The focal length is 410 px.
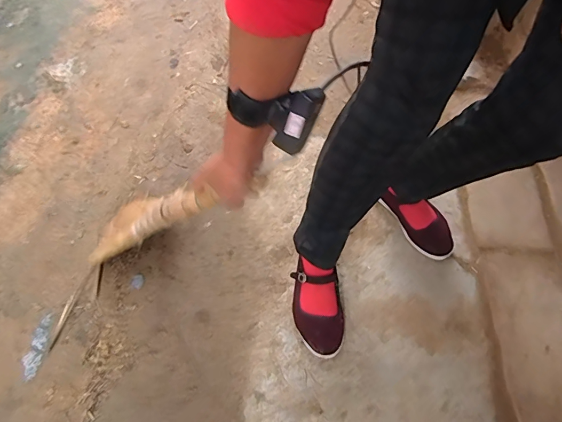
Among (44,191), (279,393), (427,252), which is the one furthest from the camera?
(44,191)

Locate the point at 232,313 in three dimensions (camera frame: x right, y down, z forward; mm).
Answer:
(-96, 202, 808)

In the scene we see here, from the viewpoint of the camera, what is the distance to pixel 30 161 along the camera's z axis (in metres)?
0.998

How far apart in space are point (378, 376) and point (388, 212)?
343 millimetres

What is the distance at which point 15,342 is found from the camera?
0.792 meters

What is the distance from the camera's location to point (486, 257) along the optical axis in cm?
87.0

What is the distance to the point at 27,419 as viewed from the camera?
28.67 inches

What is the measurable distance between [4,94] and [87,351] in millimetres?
771

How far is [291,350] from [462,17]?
2.007 feet

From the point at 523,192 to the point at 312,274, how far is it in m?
0.552

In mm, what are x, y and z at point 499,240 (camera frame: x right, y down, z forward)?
(466, 63, 886)

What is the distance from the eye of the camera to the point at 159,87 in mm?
1114

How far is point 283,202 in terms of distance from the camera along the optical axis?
93.1 centimetres

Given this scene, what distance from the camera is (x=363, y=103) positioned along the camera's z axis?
0.503 meters

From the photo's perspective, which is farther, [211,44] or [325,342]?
[211,44]

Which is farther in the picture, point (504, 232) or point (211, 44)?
point (211, 44)

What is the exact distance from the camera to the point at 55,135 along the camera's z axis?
1040 millimetres

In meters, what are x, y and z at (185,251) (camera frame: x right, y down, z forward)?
(-0.208, 0.088, 0.878)

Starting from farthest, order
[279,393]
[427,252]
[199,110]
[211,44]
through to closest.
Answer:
[211,44] → [199,110] → [427,252] → [279,393]

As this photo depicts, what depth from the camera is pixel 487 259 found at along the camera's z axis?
34.17 inches

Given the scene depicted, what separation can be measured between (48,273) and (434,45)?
0.842 meters

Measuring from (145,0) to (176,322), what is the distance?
108.9cm

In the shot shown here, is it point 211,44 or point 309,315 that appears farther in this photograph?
point 211,44
